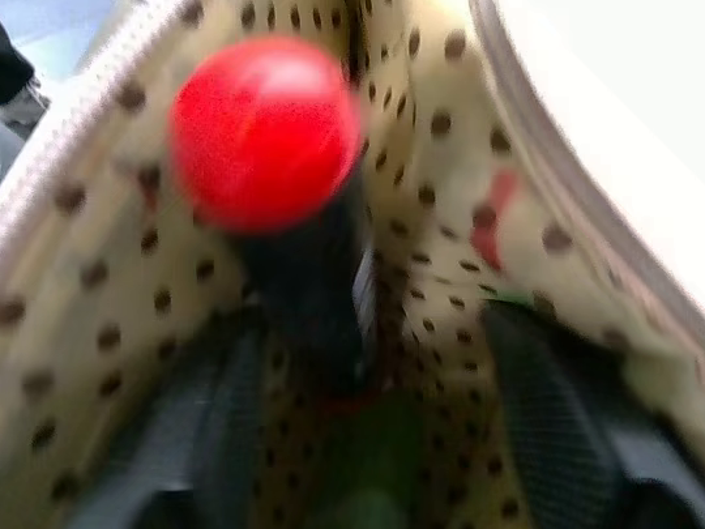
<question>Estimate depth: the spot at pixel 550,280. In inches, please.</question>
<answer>Maybe 2.6 in.</answer>
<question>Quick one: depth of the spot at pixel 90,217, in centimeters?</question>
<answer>6.5 cm or so.</answer>
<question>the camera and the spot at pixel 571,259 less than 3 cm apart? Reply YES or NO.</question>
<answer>NO</answer>
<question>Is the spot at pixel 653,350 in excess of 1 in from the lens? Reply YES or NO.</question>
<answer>YES</answer>
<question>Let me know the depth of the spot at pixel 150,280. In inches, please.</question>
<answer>It's roughly 3.0 in from the lens.</answer>
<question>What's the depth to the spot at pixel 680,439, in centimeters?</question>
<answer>The camera is 6.0 cm from the spot at pixel 680,439.</answer>
